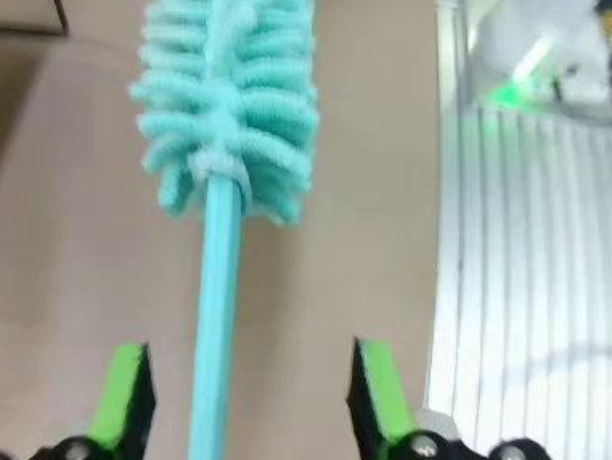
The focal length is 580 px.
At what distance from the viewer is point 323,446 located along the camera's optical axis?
0.438m

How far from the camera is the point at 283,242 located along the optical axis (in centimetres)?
50.1

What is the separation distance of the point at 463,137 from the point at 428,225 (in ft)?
0.874

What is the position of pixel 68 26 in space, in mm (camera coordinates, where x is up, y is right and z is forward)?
(220, -254, 566)

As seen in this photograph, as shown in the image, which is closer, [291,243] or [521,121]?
[291,243]

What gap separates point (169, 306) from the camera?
466 millimetres

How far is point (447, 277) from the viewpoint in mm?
663

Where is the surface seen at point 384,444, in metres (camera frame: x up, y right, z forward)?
(-0.041, 0.016, 0.107)

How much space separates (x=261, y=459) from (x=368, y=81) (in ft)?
1.231

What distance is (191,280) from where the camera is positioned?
0.476 m

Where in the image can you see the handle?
(214, 338)

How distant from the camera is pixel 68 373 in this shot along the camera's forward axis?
43.2cm

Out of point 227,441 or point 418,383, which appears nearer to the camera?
point 227,441

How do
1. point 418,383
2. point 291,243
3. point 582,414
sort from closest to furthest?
point 418,383, point 291,243, point 582,414

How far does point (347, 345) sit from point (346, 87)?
257 mm

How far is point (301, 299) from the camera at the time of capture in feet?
1.584

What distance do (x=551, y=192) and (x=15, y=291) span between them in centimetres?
64.7

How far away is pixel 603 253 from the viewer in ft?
2.313
